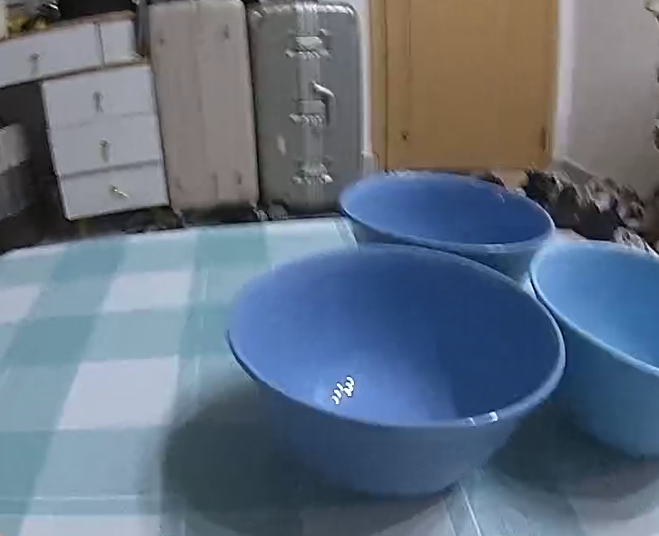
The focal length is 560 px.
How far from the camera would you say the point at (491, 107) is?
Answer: roughly 244.4 cm
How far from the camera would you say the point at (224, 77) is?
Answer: roughly 164.5 cm
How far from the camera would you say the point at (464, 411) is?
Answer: roughly 31.0 cm
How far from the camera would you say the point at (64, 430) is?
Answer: roughly 30.7 cm
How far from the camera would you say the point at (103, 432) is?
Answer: roughly 30.7 cm
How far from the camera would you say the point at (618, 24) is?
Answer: roughly 200.4 cm
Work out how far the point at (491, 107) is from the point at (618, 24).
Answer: roughly 74.7 cm
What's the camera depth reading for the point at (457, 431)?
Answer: roughly 20.3 cm
